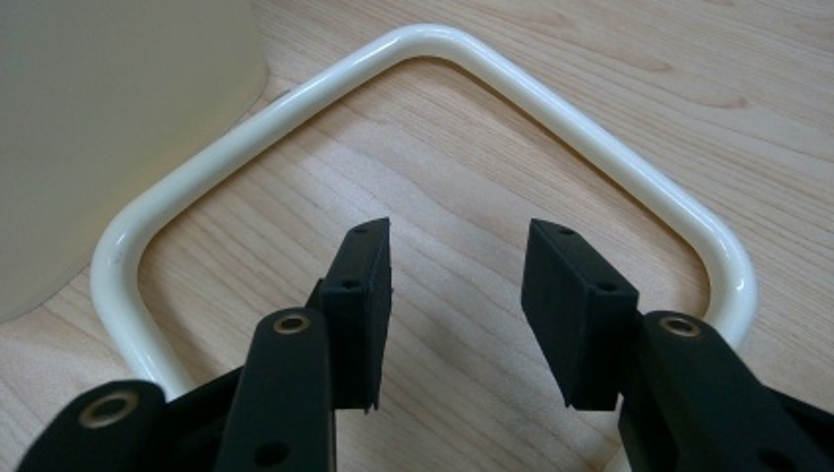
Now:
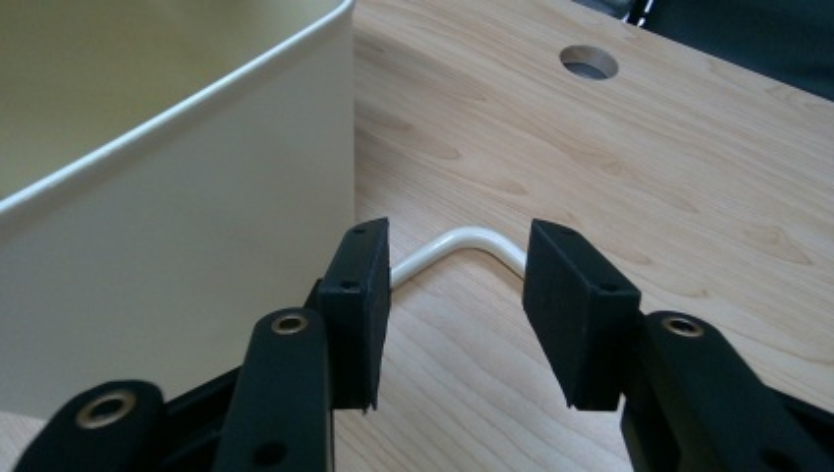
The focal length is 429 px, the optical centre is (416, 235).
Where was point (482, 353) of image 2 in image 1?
[444, 189]
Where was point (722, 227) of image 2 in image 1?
[766, 21]
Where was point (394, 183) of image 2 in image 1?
out of view
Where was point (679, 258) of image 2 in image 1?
[708, 62]
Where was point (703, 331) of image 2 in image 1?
on the gripper
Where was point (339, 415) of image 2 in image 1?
[245, 278]
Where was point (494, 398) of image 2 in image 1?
[461, 243]
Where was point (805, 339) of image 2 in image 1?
out of view
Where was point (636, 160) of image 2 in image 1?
out of view
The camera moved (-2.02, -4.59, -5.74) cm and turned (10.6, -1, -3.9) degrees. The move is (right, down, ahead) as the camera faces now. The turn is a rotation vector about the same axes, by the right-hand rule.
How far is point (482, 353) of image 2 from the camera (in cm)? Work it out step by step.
Same point in image 1: (444, 189)
Lens distortion: small
With the camera's turn undone = (444, 189) rotated by (-10.6, 1, 3.9) degrees = (452, 271)
Shift in y = 271 - 353 = -82 px
Pixels from centre = 271 - 235 = 36 px
Depth = (focal length * move down - pixels from centre * move ahead) / shift = (429 * (-4.59) - 36 * (-5.74)) / (-82) = (-1969.11 - (-206.64)) / (-82) = -1762.47 / (-82) = 21.5 cm
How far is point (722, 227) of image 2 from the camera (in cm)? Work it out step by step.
Same point in image 1: (766, 21)
Lens distortion: small
With the camera's turn undone = (766, 21) rotated by (-10.6, 1, 3.9) degrees = (766, 133)
Shift in y = 133 - 227 = -94 px
Pixels from centre = 133 - 235 = -102 px
Depth = (focal length * move down - pixels from centre * move ahead) / shift = (429 * (-4.59) - (-102) * (-5.74)) / (-94) = (-1969.11 - 585.48) / (-94) = -2554.59 / (-94) = 27.2 cm
